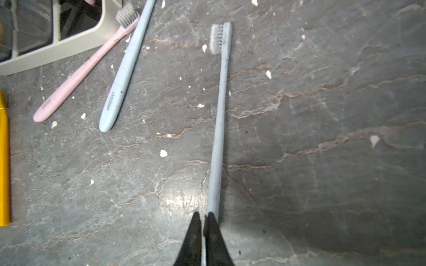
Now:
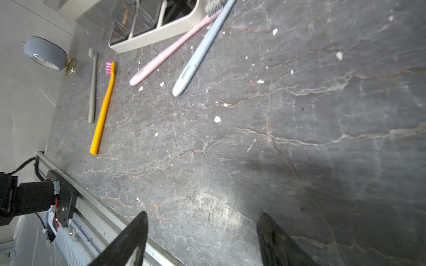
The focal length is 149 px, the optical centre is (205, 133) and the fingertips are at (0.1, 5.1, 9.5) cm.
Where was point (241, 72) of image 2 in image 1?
[178, 96]
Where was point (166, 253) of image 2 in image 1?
out of view
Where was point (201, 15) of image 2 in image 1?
[113, 25]
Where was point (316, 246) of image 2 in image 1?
[281, 262]
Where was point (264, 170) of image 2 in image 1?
[223, 201]
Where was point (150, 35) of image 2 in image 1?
[46, 51]
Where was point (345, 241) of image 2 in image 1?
[301, 251]
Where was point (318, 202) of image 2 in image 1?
[275, 222]
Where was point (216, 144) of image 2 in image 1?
[168, 182]
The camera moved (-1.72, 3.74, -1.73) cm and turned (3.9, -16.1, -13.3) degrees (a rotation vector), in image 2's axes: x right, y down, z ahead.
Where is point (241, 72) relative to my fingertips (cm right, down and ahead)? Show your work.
Same point in image 1: (178, 96)
Lens distortion: small
Without the rotation = (178, 96) rotated by (-3.9, 16.1, 13.3) degrees = (228, 106)
Shift in y = 106 - 72 = 34 px
Pixels from centre = 106 - 133 = -27 px
Depth = (focal length * move down - pixels from centre * move ahead) / shift = (149 * 3.74 - (-27) * (-1.73)) / 34 = (557.26 - 46.71) / 34 = 510.55 / 34 = 15.0 cm
Right of the camera ≈ 3.6 cm
Down from the camera ≈ -5.7 cm
Offset = (right, down, depth) - fingertips = (3.6, -5.7, 15.0) - (0.1, 5.1, 9.5) = (3.5, -10.8, 5.5) cm
Between the fingers? no
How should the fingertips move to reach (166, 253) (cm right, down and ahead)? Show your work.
Same point in image 1: out of view, so can't triangulate
Depth by eye ≈ 17.5 cm
Right of the camera ≈ -4.5 cm
Down from the camera ≈ 13.2 cm
Offset = (right, down, depth) - fingertips = (-4.5, 13.2, 17.5) - (0.1, 5.1, 9.5) = (-4.6, 8.1, 8.0) cm
Between the fingers? no
